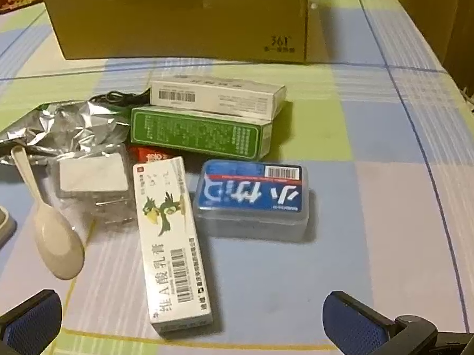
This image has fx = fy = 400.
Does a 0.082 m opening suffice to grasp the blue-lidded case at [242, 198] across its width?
Yes
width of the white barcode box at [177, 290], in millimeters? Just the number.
38
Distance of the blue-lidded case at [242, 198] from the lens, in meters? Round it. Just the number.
0.29
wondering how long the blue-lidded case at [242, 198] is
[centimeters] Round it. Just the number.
8
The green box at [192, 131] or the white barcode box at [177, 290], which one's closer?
white barcode box
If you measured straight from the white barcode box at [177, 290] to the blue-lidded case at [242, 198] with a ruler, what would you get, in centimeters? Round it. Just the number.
8
